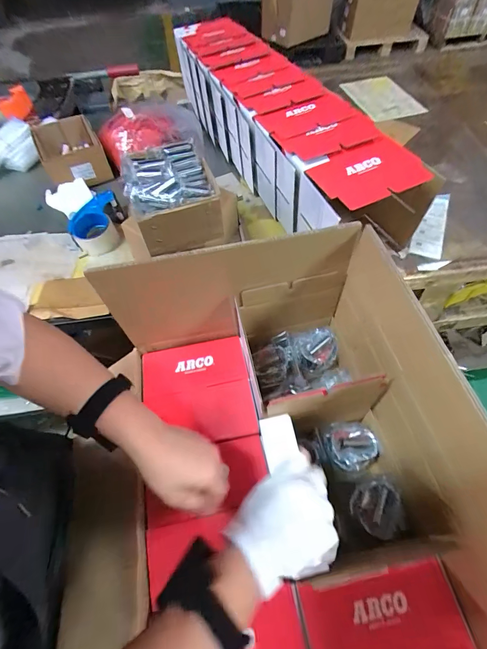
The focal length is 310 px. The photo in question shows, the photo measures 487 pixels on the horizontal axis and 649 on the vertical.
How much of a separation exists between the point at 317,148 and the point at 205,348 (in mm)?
441

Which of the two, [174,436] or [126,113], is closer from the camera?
[174,436]

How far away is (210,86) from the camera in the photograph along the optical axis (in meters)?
0.78

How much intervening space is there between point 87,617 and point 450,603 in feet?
1.45

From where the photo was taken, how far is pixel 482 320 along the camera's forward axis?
0.83 meters

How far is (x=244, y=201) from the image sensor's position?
0.77m

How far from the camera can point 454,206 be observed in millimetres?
751

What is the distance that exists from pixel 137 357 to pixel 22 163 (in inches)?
29.42

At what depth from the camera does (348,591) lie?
0.38 metres

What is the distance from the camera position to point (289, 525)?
1.024 ft

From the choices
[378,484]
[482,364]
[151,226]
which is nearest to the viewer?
[378,484]

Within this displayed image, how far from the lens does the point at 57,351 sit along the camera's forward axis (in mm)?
350

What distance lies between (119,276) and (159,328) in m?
0.13

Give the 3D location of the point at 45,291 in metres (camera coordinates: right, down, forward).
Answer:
(-0.421, -0.069, 0.666)

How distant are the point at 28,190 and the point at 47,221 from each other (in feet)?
0.44

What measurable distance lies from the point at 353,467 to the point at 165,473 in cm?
30.3

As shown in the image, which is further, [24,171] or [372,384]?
[24,171]

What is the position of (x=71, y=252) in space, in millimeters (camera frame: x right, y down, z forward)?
(-394, -166, 717)

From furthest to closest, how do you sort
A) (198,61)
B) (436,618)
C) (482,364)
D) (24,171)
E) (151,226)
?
(482,364)
(24,171)
(198,61)
(151,226)
(436,618)

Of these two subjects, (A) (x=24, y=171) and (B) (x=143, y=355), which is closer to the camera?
(B) (x=143, y=355)

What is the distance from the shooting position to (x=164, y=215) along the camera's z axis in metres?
0.50

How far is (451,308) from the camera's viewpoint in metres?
0.82

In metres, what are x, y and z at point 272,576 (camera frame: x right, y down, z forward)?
(0.028, 0.241, 0.299)
